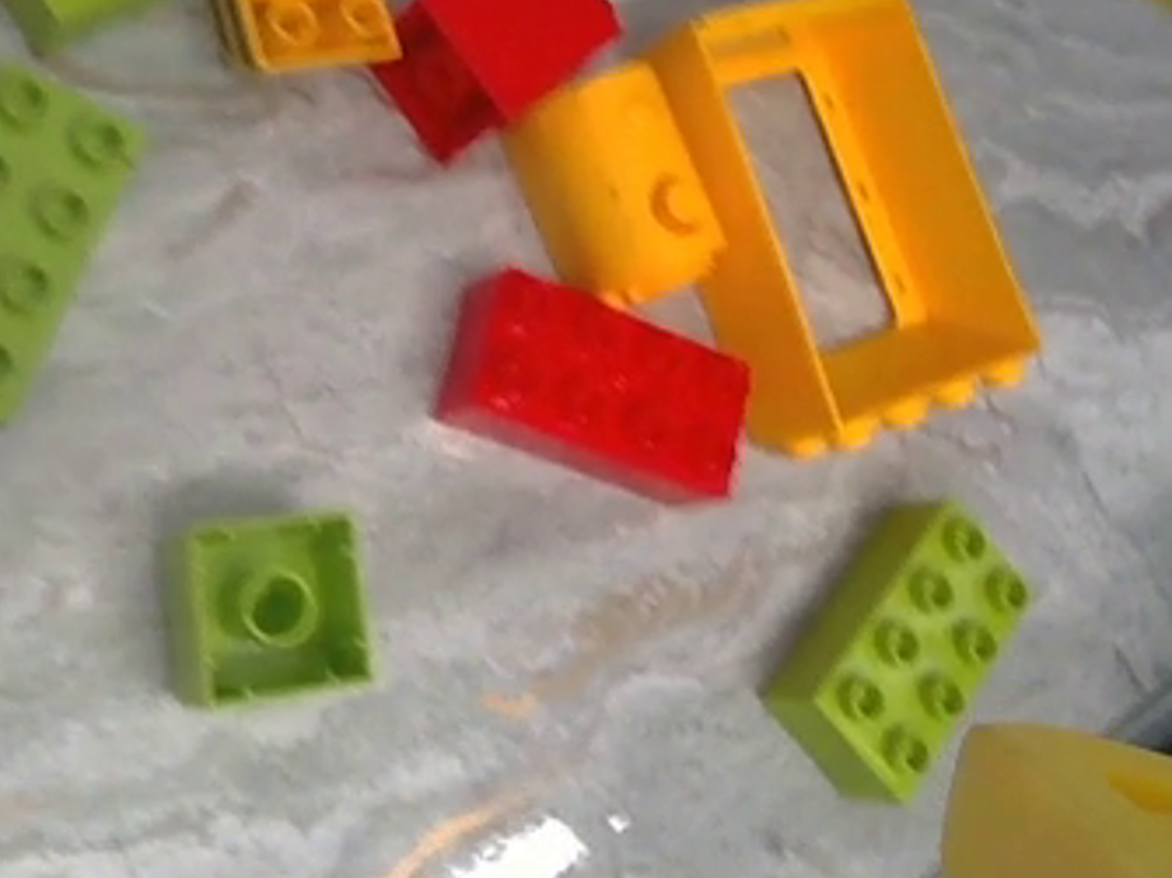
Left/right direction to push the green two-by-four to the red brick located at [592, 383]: right.
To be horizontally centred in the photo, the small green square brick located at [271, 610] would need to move right.
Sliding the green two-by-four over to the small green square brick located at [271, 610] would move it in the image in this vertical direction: down.
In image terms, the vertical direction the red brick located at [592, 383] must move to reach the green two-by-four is up.
